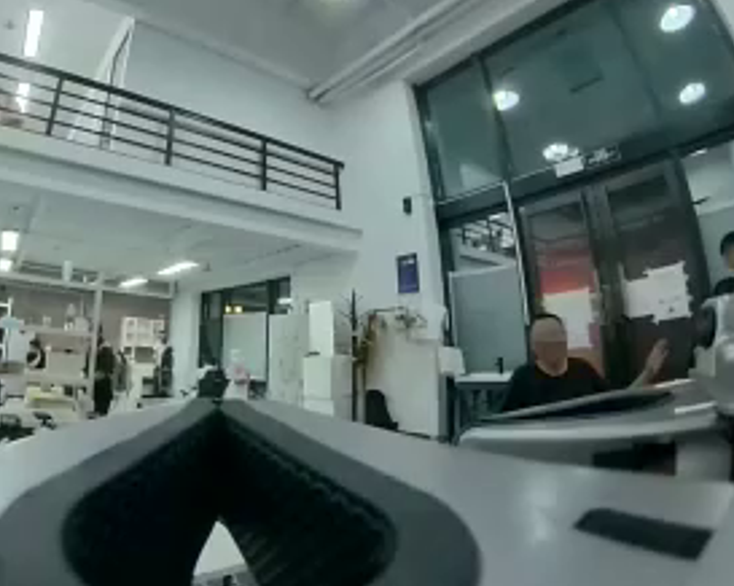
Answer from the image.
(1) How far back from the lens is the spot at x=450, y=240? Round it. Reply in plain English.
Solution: The spot at x=450, y=240 is at a depth of 509 cm.
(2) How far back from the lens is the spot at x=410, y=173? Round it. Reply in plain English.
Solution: The spot at x=410, y=173 is at a depth of 502 cm.
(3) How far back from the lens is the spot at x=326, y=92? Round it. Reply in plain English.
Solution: The spot at x=326, y=92 is at a depth of 540 cm.
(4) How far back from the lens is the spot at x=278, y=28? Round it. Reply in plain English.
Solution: The spot at x=278, y=28 is at a depth of 473 cm.
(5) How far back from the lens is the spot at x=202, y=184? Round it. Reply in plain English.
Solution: The spot at x=202, y=184 is at a depth of 364 cm.
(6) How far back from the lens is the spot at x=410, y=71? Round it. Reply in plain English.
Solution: The spot at x=410, y=71 is at a depth of 499 cm.
